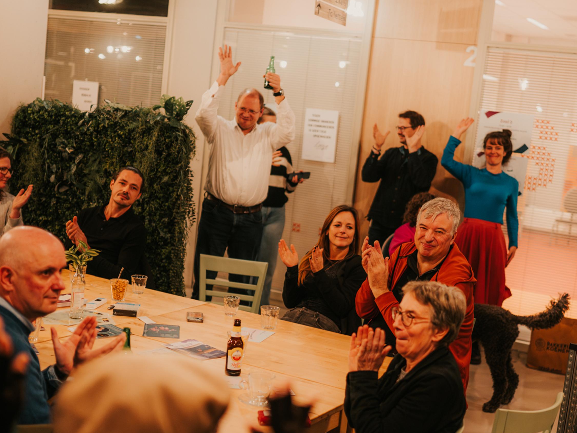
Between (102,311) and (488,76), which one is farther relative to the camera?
(488,76)

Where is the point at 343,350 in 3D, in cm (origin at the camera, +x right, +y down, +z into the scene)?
(26, 64, 340)

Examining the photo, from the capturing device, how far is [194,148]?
600 cm

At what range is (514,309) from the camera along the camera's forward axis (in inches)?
243

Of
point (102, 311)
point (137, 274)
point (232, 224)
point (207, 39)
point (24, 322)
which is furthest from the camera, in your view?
point (207, 39)

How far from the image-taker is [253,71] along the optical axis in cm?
696

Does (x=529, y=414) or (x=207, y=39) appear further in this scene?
(x=207, y=39)

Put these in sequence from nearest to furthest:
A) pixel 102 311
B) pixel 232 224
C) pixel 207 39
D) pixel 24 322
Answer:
pixel 24 322 < pixel 102 311 < pixel 232 224 < pixel 207 39

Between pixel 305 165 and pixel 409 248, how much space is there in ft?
10.7

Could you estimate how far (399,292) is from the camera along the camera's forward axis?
11.8ft

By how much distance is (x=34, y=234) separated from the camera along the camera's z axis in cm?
228

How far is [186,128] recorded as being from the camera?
227 inches

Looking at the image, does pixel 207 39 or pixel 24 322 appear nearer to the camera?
pixel 24 322

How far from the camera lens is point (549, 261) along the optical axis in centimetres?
601

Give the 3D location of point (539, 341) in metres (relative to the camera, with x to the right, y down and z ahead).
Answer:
(2.11, 1.05, 5.82)

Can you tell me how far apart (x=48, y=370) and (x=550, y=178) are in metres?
4.74

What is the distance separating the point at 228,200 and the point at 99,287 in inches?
69.5

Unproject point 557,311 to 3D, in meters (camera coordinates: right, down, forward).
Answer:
(1.71, 0.60, 4.41)

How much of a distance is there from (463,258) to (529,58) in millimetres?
3281

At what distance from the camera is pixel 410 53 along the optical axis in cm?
636

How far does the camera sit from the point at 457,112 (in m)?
6.23

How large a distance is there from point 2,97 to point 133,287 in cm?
297

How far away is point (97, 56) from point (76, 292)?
466 centimetres
